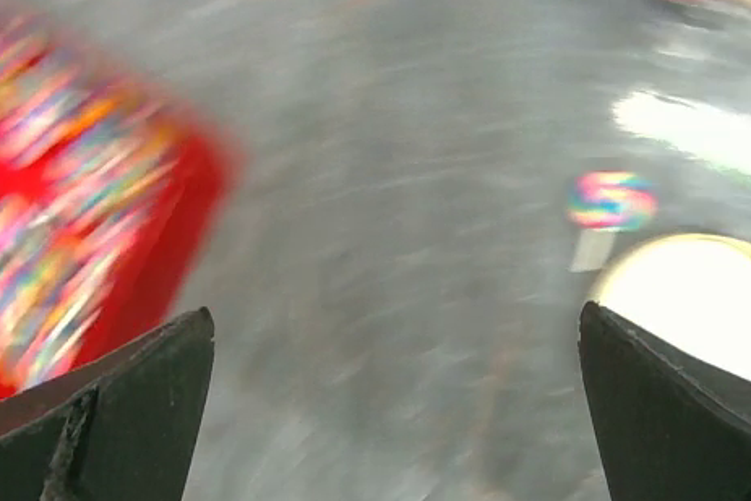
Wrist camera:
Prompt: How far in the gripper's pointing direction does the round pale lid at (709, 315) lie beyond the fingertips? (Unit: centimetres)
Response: I'd say 6 centimetres.

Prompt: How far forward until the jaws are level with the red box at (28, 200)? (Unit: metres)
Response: 0.14 metres from the fingertips.

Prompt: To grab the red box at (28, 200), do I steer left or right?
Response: Left, judging by the image.

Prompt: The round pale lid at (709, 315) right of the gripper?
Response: Yes.

